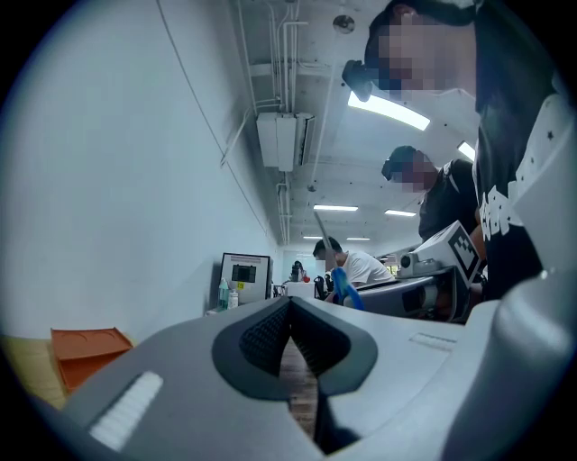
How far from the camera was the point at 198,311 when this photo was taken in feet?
2.833

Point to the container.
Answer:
(87, 348)

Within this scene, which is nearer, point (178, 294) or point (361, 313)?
point (361, 313)

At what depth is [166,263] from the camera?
2.011 ft

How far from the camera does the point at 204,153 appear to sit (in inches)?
34.72

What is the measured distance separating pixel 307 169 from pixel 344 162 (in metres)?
0.859

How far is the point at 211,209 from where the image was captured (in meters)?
1.090

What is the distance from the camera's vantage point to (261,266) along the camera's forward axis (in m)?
1.112

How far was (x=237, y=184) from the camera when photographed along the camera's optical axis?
5.253 feet

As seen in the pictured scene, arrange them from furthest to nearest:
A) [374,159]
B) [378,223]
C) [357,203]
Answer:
1. [378,223]
2. [357,203]
3. [374,159]

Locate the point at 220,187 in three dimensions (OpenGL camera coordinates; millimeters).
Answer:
(-660, 409, -1201)

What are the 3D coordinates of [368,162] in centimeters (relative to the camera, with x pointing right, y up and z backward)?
(173.2, 147.6, -254.0)

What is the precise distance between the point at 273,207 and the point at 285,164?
7.636 ft

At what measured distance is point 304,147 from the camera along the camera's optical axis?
1.853 metres

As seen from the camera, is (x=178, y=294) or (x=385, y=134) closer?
(x=178, y=294)

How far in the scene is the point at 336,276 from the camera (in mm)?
134

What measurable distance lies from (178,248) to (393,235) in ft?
22.285

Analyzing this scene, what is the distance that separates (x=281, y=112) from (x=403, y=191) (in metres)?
3.615
